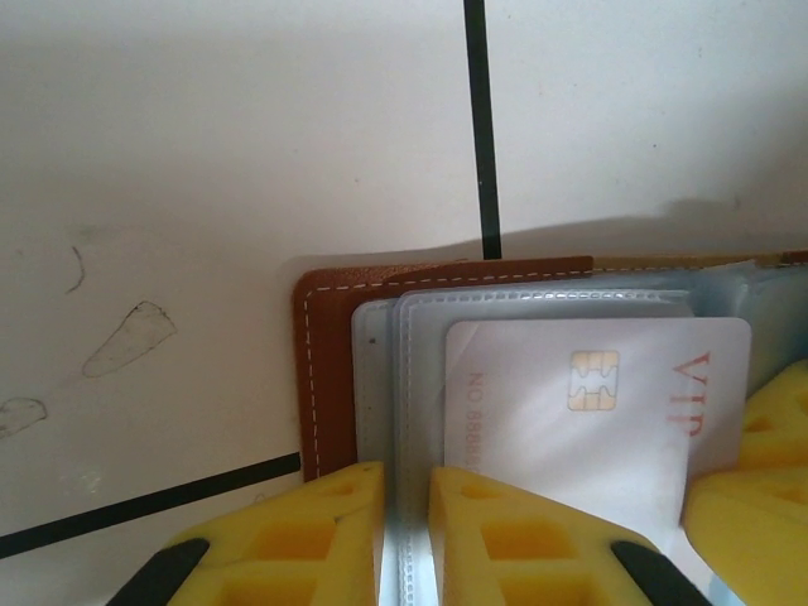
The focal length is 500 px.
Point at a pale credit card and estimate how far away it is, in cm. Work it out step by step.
Pixel: (596, 415)
Opposite edges: (445, 434), (740, 434)
Apparent size = 740 - 445 = 295 px
True size ≈ 5.8 cm
Distance = focal length · true size / apparent size = 500 · 5.8 / 295 = 9.8 cm
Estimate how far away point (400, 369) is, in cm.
8.7
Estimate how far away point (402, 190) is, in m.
0.088
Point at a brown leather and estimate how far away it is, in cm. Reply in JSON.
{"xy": [326, 297], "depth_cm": 8.6}
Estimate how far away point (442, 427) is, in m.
0.091
